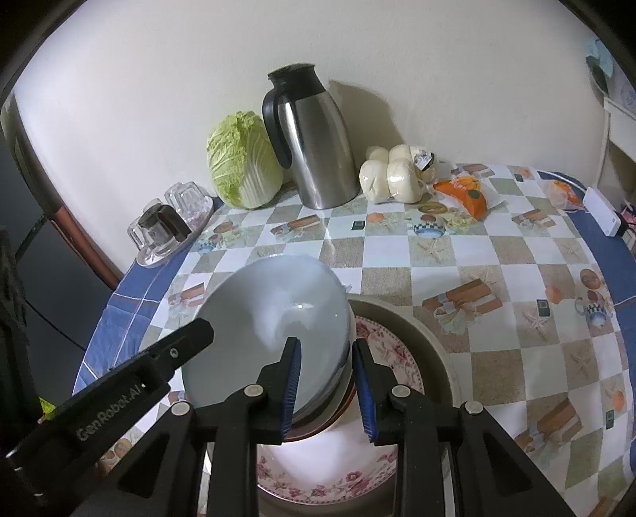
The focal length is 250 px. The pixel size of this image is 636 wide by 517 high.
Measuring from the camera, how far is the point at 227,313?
157mm

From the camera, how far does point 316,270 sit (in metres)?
0.14

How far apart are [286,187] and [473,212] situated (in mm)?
419

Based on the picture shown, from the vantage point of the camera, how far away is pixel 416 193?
0.38 m

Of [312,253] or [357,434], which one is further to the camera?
[312,253]

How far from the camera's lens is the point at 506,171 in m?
0.39

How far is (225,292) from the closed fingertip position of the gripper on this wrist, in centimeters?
7.9

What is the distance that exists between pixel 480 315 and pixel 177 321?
458mm

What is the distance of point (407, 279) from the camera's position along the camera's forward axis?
307 mm

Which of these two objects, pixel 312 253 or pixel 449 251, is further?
pixel 312 253

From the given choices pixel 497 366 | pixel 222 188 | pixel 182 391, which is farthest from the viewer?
pixel 222 188

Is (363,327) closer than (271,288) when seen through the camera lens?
No

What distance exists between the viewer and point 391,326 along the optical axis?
0.713 feet

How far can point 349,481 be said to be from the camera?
0.471ft

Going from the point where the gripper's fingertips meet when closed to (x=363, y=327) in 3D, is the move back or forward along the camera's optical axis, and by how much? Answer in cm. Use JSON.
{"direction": "forward", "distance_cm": 10.0}

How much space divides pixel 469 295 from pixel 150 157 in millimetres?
871

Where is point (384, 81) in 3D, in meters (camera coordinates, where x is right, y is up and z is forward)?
(0.122, 0.393, 0.352)

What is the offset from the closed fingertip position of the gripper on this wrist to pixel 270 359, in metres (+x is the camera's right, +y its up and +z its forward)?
(-0.037, -0.017, 0.029)

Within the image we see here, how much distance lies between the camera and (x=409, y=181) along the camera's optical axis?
0.36 m

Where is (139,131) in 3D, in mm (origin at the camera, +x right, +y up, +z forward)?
(-549, 449, 473)

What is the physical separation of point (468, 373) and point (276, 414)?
228mm

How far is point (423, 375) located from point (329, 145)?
373mm

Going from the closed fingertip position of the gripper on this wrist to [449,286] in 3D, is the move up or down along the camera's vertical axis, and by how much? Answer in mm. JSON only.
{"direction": "up", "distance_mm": 29}

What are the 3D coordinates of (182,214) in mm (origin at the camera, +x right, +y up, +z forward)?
(-378, 177, 564)

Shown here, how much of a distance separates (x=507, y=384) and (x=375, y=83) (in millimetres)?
537

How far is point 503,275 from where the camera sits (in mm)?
264

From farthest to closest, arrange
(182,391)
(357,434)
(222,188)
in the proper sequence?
(222,188) > (182,391) > (357,434)
